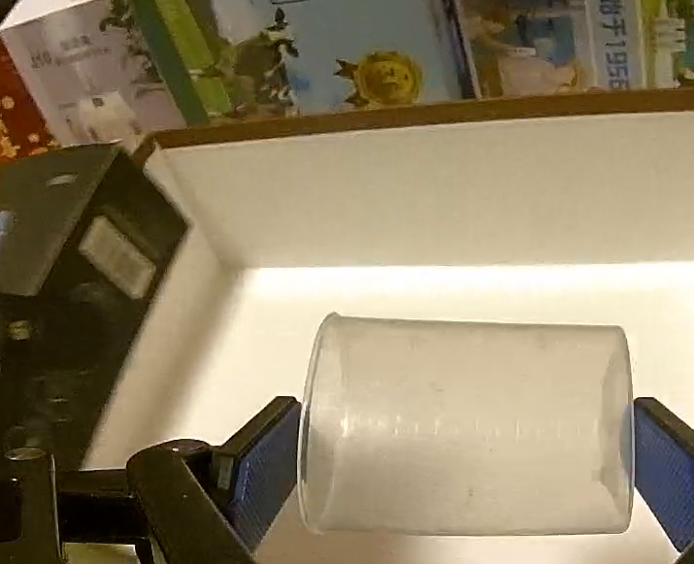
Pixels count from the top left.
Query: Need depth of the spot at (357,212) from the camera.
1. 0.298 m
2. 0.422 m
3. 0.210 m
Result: 2
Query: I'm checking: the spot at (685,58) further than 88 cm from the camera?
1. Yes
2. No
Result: 2
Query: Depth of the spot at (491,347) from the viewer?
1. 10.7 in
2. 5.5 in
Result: 2
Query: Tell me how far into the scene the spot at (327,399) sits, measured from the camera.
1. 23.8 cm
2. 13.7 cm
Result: 2
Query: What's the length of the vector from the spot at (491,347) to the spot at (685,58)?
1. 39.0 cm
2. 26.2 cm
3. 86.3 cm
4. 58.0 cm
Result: 1
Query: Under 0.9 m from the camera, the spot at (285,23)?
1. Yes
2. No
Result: 1
